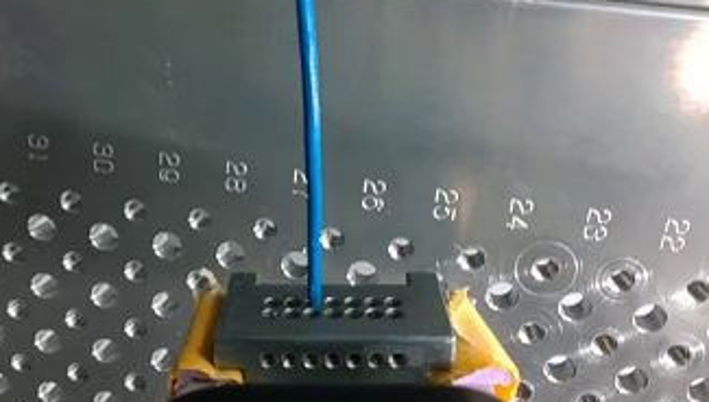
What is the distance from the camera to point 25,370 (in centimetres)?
21.6

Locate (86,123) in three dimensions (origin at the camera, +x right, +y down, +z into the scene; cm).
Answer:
(-7.7, -2.2, 18.7)

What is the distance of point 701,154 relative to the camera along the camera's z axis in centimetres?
17.2

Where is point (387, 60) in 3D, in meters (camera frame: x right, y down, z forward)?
(0.008, -0.037, 0.173)

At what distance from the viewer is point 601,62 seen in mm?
167

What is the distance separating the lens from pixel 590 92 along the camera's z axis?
17.0 cm

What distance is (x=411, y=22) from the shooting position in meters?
0.169

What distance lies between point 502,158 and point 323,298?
8.1 cm

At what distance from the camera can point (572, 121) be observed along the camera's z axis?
0.172m

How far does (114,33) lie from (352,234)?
0.281 ft

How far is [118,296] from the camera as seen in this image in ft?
0.665

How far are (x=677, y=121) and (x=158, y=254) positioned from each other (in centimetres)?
14.7

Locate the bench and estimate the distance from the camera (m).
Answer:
[53, 138], 0.189 m

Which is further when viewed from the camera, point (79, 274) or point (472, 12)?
point (79, 274)

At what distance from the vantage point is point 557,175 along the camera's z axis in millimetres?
177

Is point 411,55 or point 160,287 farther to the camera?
point 160,287

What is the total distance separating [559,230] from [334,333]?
3.76 inches

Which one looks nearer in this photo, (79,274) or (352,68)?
(352,68)
